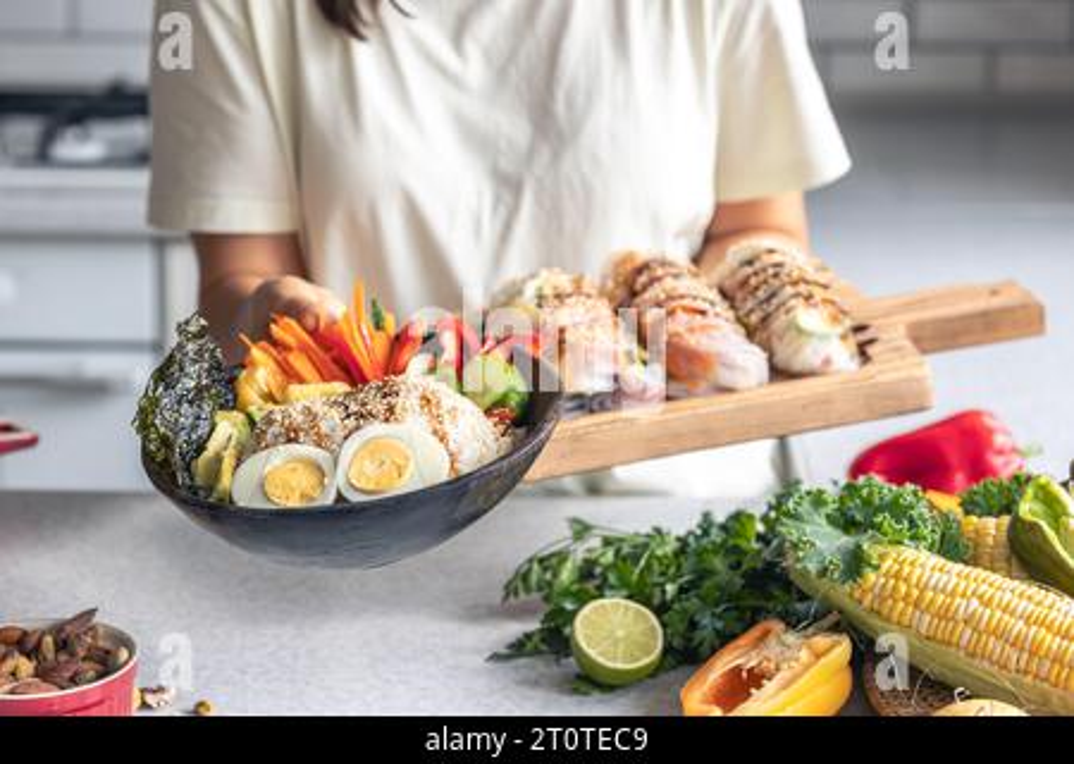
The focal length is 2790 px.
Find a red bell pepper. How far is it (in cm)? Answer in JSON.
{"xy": [946, 454], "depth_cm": 180.4}
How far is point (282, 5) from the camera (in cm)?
177.2
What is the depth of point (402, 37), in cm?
178.9
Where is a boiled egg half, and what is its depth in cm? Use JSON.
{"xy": [390, 461], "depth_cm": 136.6}
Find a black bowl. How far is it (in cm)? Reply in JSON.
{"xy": [371, 519], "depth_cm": 134.6}
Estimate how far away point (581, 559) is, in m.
1.541
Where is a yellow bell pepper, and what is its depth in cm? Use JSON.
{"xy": [774, 676], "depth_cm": 138.2}
